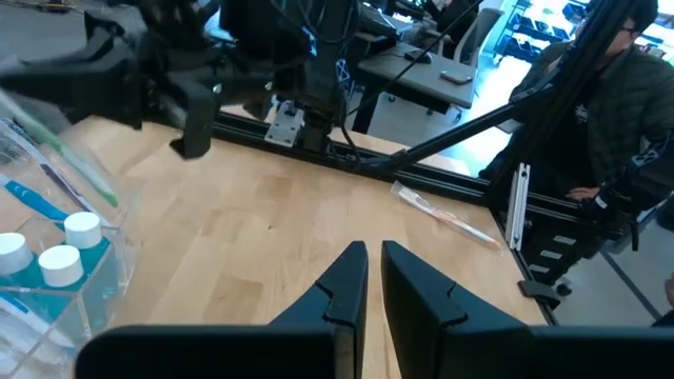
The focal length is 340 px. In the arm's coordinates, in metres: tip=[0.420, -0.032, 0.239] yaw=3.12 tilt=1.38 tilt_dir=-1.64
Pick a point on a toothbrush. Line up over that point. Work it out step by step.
Toothbrush: pixel (38, 131)
Going straight down, the gripper lands: below the picture
Offset right in the picture: about -0.241 m
Offset up in the picture: about 0.175 m
Picture right, in the arm's axes = (cos(yaw), sin(yaw)) = (cos(3.12), sin(3.12)) = (-1.000, 0.022)
Picture up, in the arm's axes = (-sin(yaw), cos(yaw)) = (-0.022, -1.000)
Move = offset right * picture right + offset up * picture up = -0.241 * (-1.000, 0.022) + 0.175 * (-0.022, -1.000) = (0.237, -0.180) m
New position = tip + move = (0.420, -0.032) + (0.237, -0.180) = (0.657, -0.212) m
Length of the move = sqrt(0.237^2 + (-0.180)^2) = 0.298 m
Lined up before the move (within 0.02 m)? 0.298 >= 0.02, so no
